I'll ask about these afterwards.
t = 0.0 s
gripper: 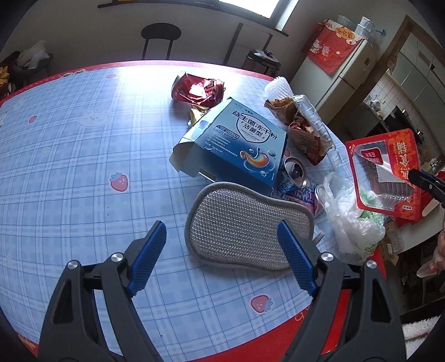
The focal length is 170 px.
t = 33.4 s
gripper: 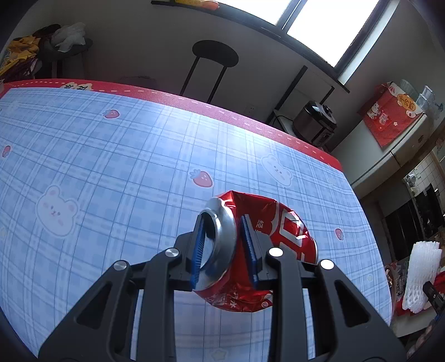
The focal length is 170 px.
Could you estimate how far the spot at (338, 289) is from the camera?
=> 4.9 cm
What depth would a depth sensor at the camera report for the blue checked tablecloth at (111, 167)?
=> 17.4 cm
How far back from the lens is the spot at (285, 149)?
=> 33.1 cm
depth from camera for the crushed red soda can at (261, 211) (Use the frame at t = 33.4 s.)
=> 13.4 cm
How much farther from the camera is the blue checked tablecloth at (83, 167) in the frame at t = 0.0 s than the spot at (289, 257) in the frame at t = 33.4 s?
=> 10.9 cm
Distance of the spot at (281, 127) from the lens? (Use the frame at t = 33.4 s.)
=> 112.3 cm
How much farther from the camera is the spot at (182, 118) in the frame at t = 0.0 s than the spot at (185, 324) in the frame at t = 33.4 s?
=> 17.2 cm
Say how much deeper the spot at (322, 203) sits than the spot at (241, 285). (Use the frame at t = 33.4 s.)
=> 19.1 cm
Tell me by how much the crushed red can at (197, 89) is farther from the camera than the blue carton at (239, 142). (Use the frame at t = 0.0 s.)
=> 7.8 cm
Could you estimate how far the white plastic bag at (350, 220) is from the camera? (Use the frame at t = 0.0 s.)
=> 22.4 cm
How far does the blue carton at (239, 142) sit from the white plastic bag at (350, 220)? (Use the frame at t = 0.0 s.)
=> 22.7 cm
